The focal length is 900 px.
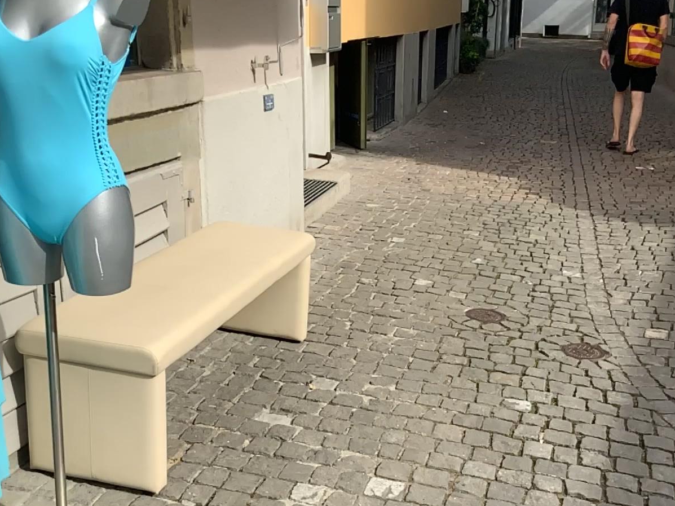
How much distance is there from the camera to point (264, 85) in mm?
4318

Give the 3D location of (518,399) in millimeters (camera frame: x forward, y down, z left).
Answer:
(3404, 555, -690)

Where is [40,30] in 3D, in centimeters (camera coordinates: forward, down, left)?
(195, -47, 63)

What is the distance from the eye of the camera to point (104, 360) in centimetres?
255

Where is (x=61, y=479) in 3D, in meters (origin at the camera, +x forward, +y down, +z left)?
(2.54, 0.64, 0.78)

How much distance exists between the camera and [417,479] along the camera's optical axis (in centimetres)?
279

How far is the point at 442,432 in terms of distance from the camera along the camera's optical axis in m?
3.10

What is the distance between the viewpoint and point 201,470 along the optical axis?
2.78 meters

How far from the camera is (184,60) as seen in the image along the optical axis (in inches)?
140

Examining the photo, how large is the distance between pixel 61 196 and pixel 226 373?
1599 millimetres

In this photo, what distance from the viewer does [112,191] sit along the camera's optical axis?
6.63 ft

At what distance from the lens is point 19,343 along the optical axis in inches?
103

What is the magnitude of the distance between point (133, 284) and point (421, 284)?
2.04 meters

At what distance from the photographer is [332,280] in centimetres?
464
